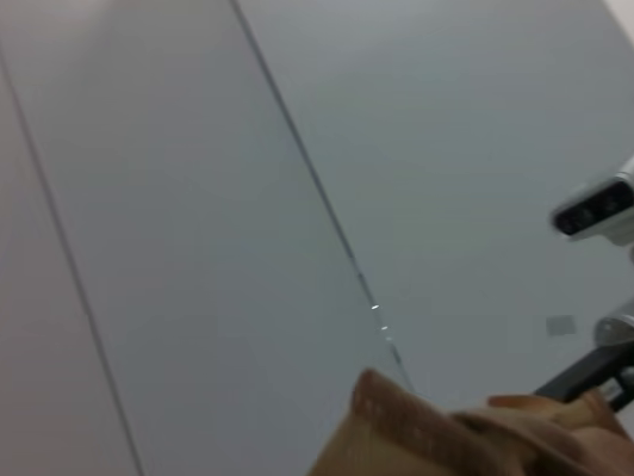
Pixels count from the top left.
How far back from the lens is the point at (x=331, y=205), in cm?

The point at (x=331, y=205) sits about 94.0 centimetres away.

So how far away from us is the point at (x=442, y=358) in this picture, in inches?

Around 33.9 inches.

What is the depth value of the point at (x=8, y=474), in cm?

Somewhere near 48.3 centimetres.

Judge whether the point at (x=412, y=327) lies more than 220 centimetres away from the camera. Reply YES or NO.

NO

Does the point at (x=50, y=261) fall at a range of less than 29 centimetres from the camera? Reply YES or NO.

NO

